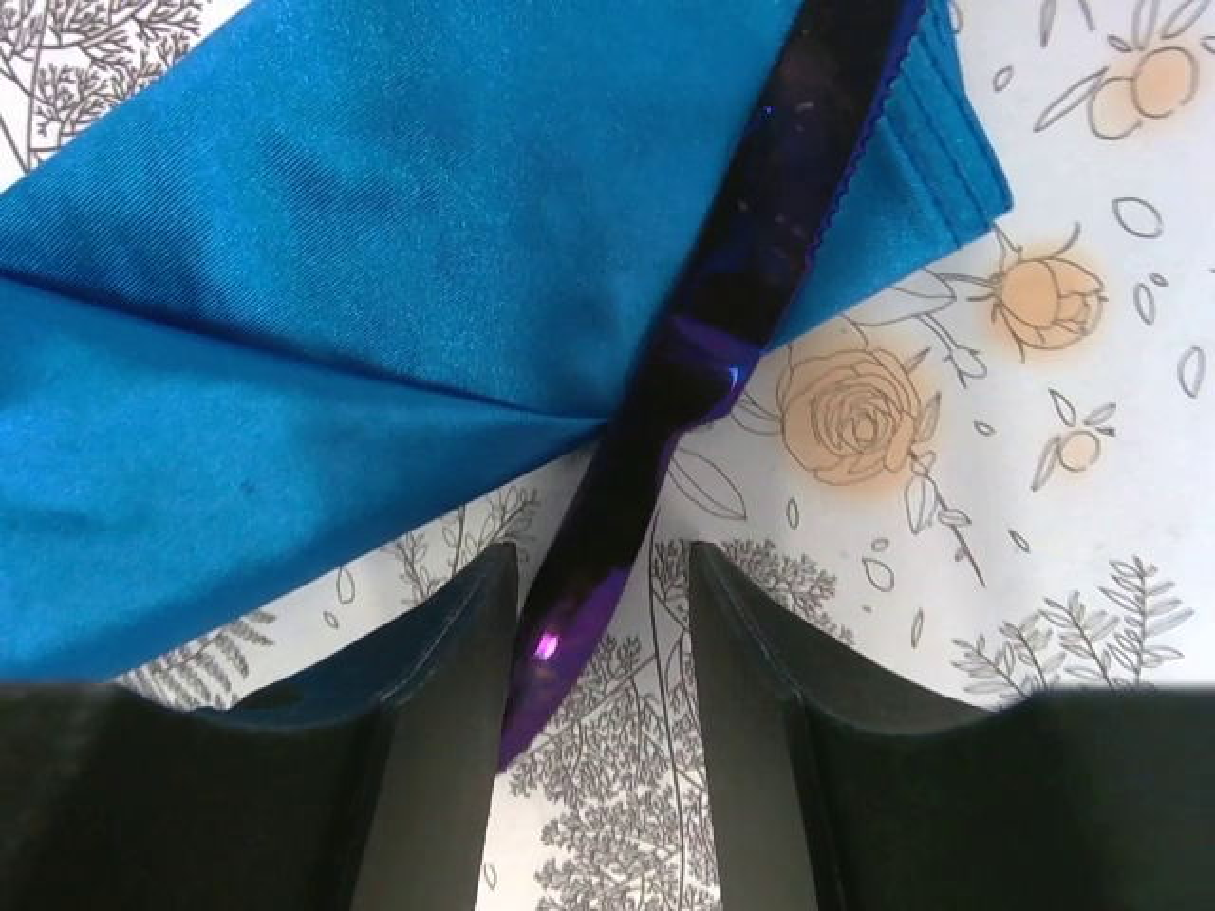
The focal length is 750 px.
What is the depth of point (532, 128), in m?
0.118
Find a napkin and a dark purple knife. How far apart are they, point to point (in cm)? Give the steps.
Napkin: pixel (348, 276), depth ≈ 12.8 cm
Dark purple knife: pixel (832, 74), depth ≈ 11.2 cm
Difference across the image ≈ 8.3 cm
Depth difference = 12.8 - 11.2 = 1.6 cm
Straight-line distance = sqrt(difference across the image^2 + depth difference^2) = sqrt(8.3^2 + 1.6^2) = 8.5 cm
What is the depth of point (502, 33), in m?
0.114
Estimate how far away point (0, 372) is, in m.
0.129
